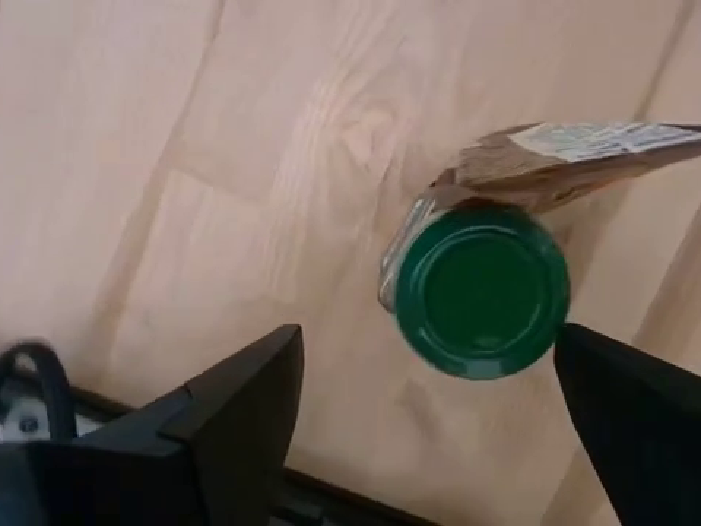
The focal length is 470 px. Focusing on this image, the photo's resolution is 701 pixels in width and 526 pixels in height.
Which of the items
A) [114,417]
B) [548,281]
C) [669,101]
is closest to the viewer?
[548,281]

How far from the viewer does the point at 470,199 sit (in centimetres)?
11.1

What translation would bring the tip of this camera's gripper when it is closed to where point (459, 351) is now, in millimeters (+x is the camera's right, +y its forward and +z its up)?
(9, 5, -1)

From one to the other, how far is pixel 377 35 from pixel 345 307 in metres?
0.12

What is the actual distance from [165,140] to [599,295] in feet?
0.70

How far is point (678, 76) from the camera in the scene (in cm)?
20.0

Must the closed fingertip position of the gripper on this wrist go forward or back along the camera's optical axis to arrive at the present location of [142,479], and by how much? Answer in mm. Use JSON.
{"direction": "back", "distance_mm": 57}

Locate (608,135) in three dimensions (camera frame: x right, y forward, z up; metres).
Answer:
(0.071, 0.125, 0.035)

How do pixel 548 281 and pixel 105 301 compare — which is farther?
pixel 105 301

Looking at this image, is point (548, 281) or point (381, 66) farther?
point (381, 66)

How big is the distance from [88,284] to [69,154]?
60 millimetres

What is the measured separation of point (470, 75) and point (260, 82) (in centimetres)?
9.3

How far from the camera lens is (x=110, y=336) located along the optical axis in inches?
9.13

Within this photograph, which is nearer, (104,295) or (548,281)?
(548,281)

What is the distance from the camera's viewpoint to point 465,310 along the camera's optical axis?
0.11 m

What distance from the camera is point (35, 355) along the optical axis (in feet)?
0.68

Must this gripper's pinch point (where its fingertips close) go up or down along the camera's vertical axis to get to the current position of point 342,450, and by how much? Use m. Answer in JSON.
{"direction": "down", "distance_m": 0.072}

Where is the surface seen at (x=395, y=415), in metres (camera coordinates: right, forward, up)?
(0.022, 0.229, -0.074)

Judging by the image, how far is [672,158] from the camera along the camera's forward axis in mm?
105

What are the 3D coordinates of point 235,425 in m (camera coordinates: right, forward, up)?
(-0.018, 0.075, -0.025)

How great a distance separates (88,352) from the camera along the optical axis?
0.23 m

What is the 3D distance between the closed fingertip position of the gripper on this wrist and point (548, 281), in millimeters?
33

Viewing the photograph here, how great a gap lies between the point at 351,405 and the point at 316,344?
3.5cm

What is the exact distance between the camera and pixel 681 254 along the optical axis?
0.21m

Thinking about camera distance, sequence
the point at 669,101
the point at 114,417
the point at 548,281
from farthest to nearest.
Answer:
the point at 114,417 > the point at 669,101 > the point at 548,281

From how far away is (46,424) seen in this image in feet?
0.70
